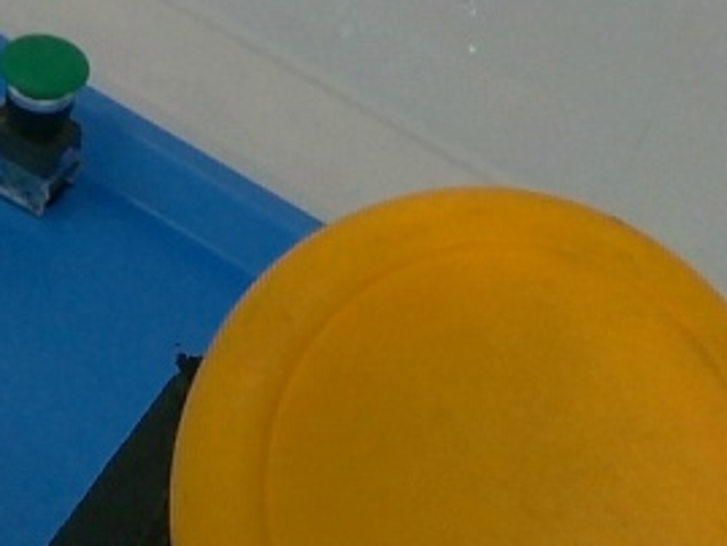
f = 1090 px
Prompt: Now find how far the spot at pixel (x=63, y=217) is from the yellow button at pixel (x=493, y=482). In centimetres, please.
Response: about 43.6 cm

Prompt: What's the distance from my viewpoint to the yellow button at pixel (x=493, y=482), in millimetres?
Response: about 67 mm

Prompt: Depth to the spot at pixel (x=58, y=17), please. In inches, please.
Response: about 22.7 in

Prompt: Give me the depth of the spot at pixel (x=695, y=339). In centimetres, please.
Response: about 7.1 cm

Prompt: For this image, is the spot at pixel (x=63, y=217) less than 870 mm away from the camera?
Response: yep

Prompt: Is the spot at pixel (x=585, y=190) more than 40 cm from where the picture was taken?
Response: yep

